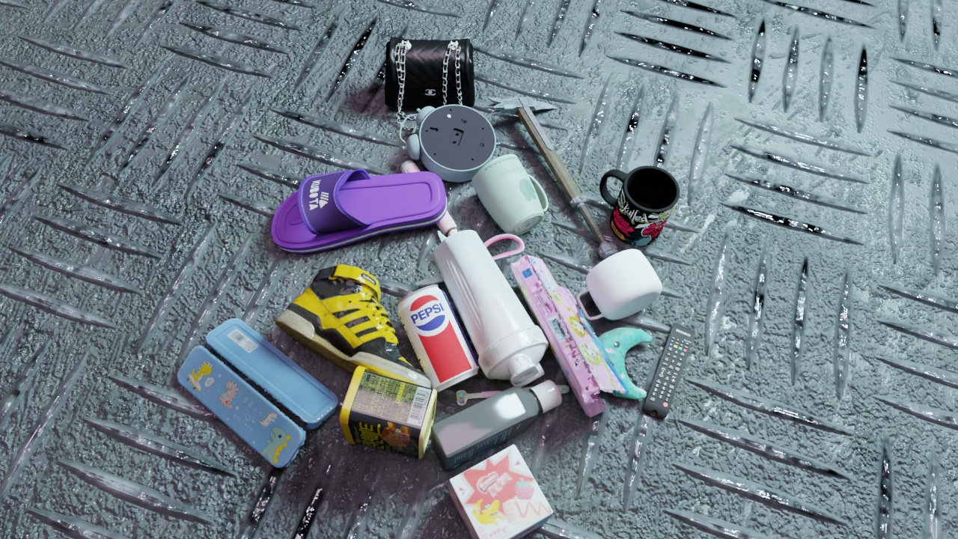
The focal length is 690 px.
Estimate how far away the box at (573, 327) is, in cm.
93.3
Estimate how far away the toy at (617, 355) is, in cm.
95.5
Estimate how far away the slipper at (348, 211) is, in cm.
101.5
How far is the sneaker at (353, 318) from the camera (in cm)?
93.4
